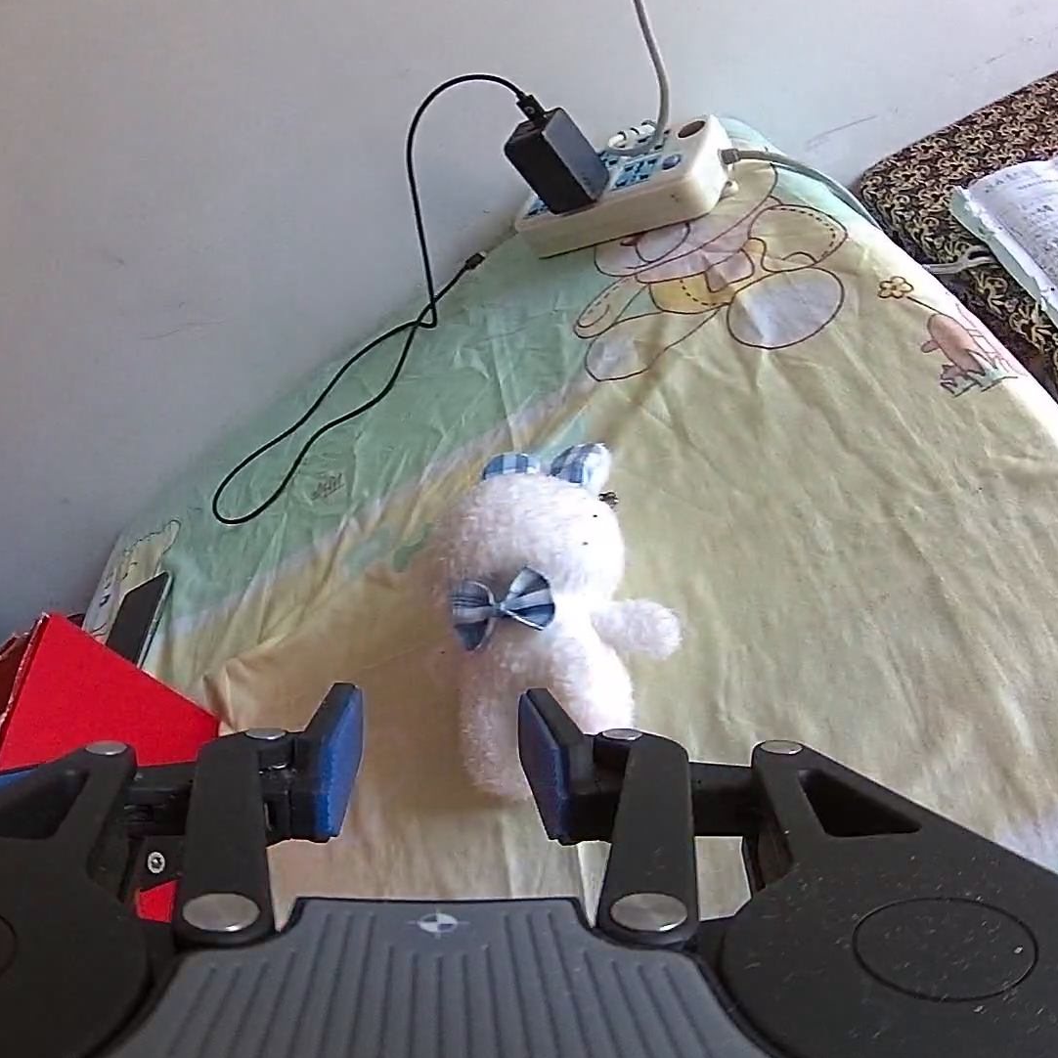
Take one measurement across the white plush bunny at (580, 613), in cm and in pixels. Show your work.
Real span: about 7.0 cm
Endpoints: (458, 637), (648, 600)
Span in the image = sqrt((648 - 458)^2 + (637 - 600)^2) = 194 px
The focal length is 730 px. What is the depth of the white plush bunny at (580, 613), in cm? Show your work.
Depth = focal length * real span / span in the image = 730 * 7.0 / 194 = 26.3 cm
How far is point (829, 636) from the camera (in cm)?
22.0
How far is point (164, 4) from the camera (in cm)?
44.8
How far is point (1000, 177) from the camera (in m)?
0.394
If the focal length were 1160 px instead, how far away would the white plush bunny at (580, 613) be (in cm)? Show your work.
Depth = focal length * real span / span in the image = 1160 * 7.0 / 194 = 41.9 cm
